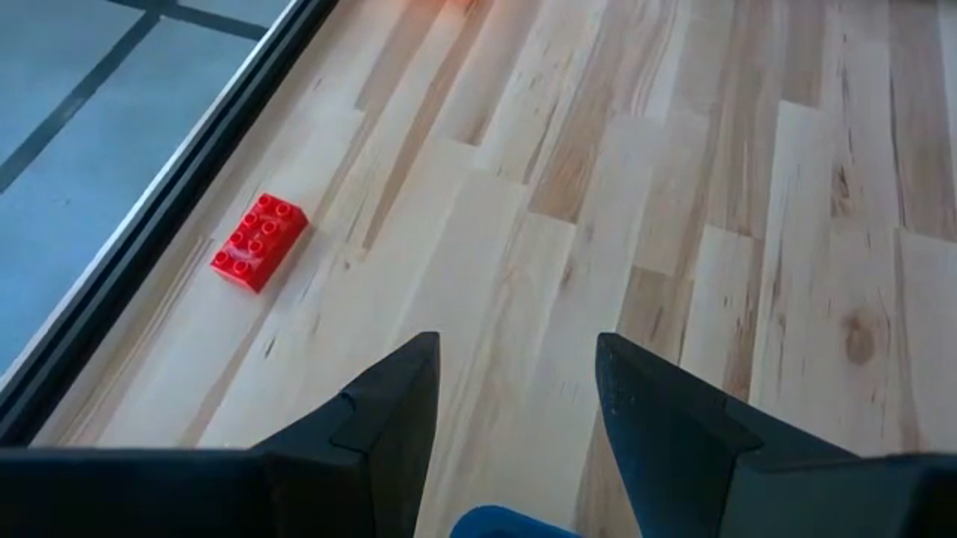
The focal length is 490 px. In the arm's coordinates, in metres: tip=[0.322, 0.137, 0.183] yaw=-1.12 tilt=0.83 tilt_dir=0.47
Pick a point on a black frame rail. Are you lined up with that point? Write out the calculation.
Black frame rail: at (45, 375)
Spot straight below the gripper: (507, 458)
Error right in the image ≈ -0.274 m
Error up in the image ≈ 0.044 m
Image right, in the arm's axes = (cos(yaw), sin(yaw)) = (cos(-1.12), sin(-1.12)) = (0.436, -0.900)
Image up, in the arm's axes = (-sin(yaw), cos(yaw)) = (0.900, 0.436)
Move = error right × image right + error up × image up = -0.274 × (0.436, -0.900) + 0.044 × (0.900, 0.436) = (-0.080, 0.266) m
Target = tip + move = (0.322, 0.137) + (-0.080, 0.266) = (0.242, 0.403) m
Length of the move = √((-0.080)² + 0.266²) = 0.278 m
Lined up (within 0.02 m)? 0.278 ≥ 0.02, so no
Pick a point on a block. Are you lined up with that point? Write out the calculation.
Block: at (254, 251)
Spot straight below the gripper: (507, 458)
Error right in the image ≈ -0.161 m
Error up in the image ≈ 0.124 m
Image right, in the arm's axes = (cos(yaw), sin(yaw)) = (cos(-1.12), sin(-1.12)) = (0.436, -0.900)
Image up, in the arm's axes = (-sin(yaw), cos(yaw)) = (0.900, 0.436)
Move = error right × image right + error up × image up = -0.161 × (0.436, -0.900) + 0.124 × (0.900, 0.436) = (0.041, 0.199) m
Target = tip + move = (0.322, 0.137) + (0.041, 0.199) = (0.363, 0.336) m
Length of the move = √(0.041² + 0.199²) = 0.203 m
Lined up (within 0.02 m)? 0.203 ≥ 0.02, so no
